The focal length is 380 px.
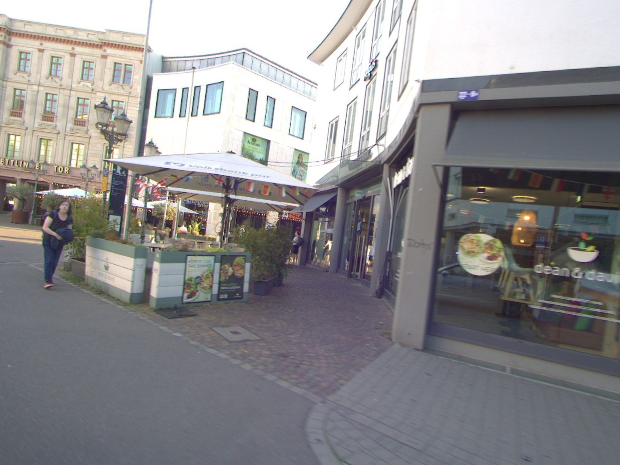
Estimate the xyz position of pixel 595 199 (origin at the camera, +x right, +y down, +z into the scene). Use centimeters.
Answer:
(485, -53, 650)

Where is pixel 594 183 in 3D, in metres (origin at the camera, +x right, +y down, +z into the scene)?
(4.65, -0.76, 6.28)

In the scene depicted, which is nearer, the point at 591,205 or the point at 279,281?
the point at 591,205

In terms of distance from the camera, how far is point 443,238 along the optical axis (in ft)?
21.0

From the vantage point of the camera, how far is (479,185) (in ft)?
23.7

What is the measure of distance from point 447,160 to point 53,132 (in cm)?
3997

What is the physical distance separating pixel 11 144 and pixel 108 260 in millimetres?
38266

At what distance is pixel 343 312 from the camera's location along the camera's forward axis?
26.3ft

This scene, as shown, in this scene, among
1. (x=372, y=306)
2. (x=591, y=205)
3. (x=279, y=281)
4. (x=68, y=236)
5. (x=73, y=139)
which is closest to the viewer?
(x=591, y=205)

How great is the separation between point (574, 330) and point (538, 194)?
6217 mm

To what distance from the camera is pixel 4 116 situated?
3506cm

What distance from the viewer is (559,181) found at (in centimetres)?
647

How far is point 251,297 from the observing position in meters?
8.62

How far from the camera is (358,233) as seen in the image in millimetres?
15625

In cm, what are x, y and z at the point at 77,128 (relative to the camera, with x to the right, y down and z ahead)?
(-2129, -910, 3531)

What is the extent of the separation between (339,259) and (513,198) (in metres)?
10.0

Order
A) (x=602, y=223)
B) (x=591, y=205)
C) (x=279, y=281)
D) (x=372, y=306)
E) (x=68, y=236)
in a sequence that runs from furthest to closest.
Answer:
1. (x=602, y=223)
2. (x=279, y=281)
3. (x=372, y=306)
4. (x=68, y=236)
5. (x=591, y=205)

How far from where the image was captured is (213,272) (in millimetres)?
7307

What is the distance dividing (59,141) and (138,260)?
35.7 metres

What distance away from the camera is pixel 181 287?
6842mm

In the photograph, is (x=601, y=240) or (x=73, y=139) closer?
(x=601, y=240)

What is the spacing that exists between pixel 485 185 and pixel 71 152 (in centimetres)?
3846

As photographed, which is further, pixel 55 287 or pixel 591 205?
pixel 55 287
